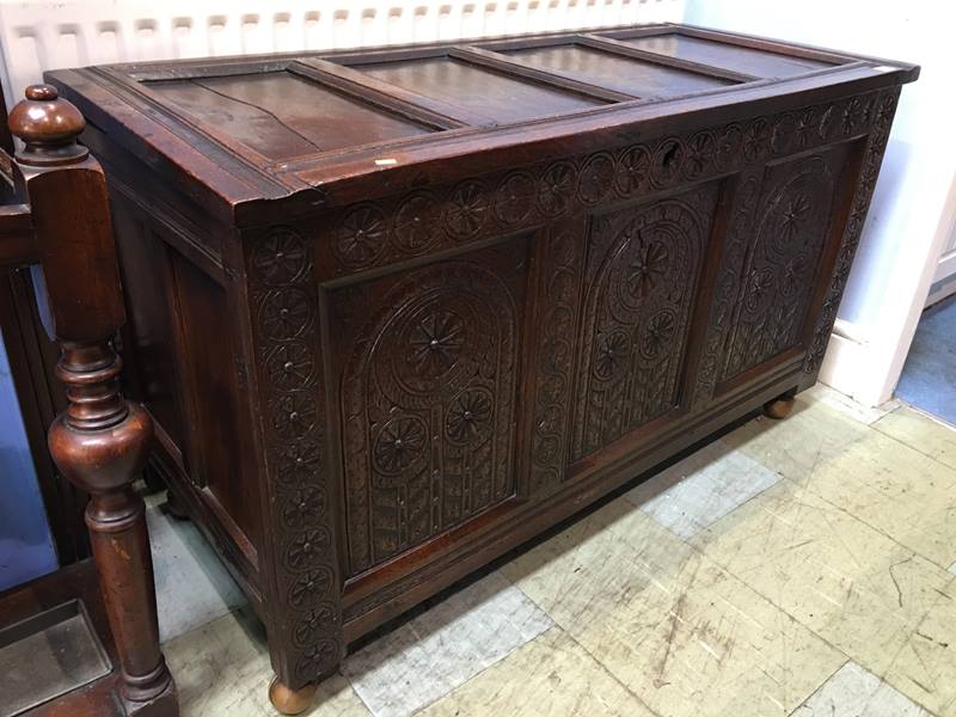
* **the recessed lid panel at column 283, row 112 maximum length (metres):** 0.4
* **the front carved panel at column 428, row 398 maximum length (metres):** 0.4
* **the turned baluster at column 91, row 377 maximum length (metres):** 0.7
